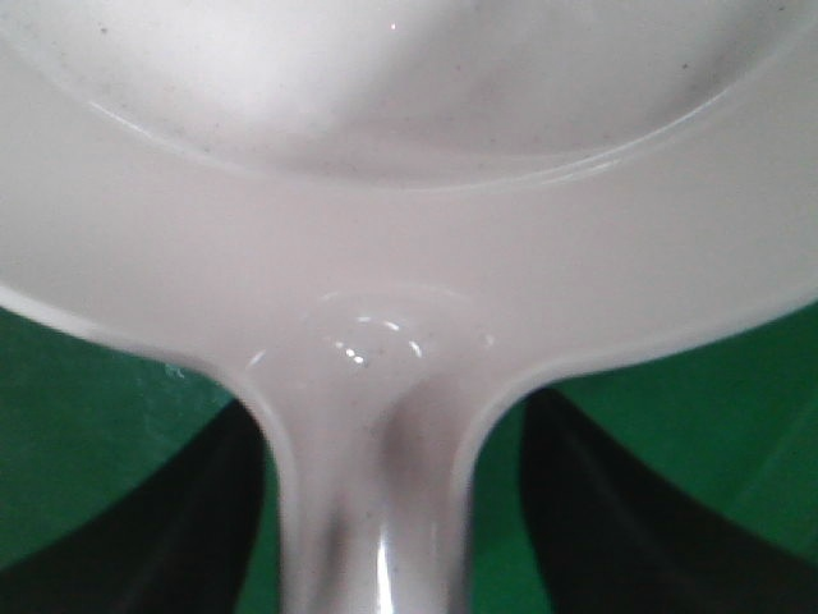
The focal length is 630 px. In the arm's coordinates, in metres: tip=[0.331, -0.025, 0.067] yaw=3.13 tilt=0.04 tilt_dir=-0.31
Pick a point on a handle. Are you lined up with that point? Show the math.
Handle: pixel (371, 511)
Spot straight below the gripper: (395, 436)
Error right in the image ≈ -0.003 m
Error up in the image ≈ 0.004 m
Image right, in the arm's axes = (cos(yaw), sin(yaw)) = (cos(3.13), sin(3.13)) = (-1.000, 0.012)
Image up, in the arm's axes = (-sin(yaw), cos(yaw)) = (-0.012, -1.000)
Move = error right · image right + error up · image up = -0.003 · (-1.000, 0.012) + 0.004 · (-0.012, -1.000) = (0.003, -0.004) m
Goal = tip + move = (0.331, -0.025) + (0.003, -0.004) = (0.334, -0.029) m
Length of the move = √(0.003² + (-0.004)²) = 0.005 m
Lined up (within 0.02 m)? 0.005 < 0.02, so yes
